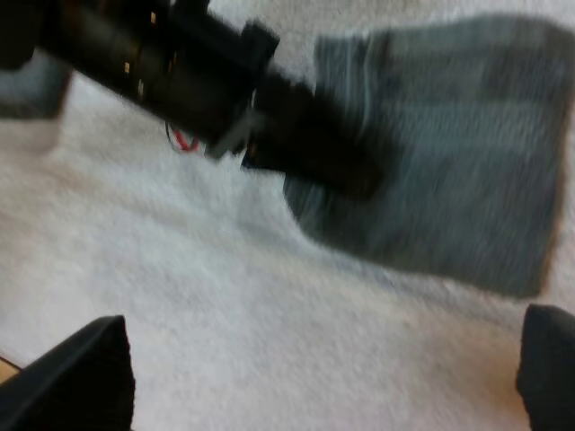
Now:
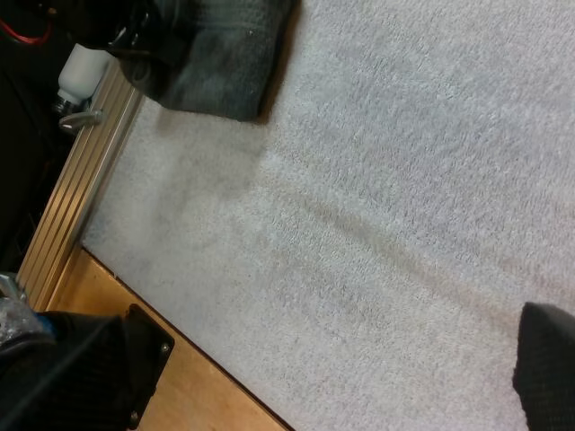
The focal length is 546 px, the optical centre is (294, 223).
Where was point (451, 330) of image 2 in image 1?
[268, 299]
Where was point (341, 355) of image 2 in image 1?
[171, 343]
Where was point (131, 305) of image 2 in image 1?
out of view
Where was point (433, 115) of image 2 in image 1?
hidden
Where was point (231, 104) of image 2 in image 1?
[33, 109]
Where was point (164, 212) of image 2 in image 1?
out of view
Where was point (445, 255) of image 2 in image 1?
[257, 232]
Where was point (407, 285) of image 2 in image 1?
[227, 265]
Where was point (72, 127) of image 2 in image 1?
out of view
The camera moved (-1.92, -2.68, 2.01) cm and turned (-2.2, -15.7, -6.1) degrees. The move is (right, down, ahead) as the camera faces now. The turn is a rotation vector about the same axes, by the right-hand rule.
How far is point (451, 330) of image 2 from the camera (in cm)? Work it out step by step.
Match in image 1: (268, 299)
Lens distortion: small
Corrected for the turn = (268, 299) rotated by (2.2, 15.7, 6.1) degrees = (412, 284)
Disparity in y = 284 − 330 = -46 px
Pixels from centre = 284 − 223 = 61 px
Depth = (focal length × move down − pixels from centre × move ahead) ÷ disparity = (546 × (-2.68) − 61 × 2.01) ÷ (-46) = (-1463.28 − 122.61) ÷ (-46) = -1585.89 ÷ (-46) = 34.5 cm
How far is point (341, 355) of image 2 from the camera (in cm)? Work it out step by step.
Match in image 1: (171, 343)
Lens distortion: small
Corrected for the turn = (171, 343) rotated by (2.2, 15.7, 6.1) degrees = (312, 313)
Disparity in y = 313 − 355 = -42 px
Pixels from centre = 313 − 223 = 90 px
Depth = (focal length × move down − pixels from centre × move ahead) ÷ disparity = (546 × (-2.68) − 90 × 2.01) ÷ (-42) = (-1463.28 − 180.9) ÷ (-42) = -1644.18 ÷ (-42) = 39.1 cm
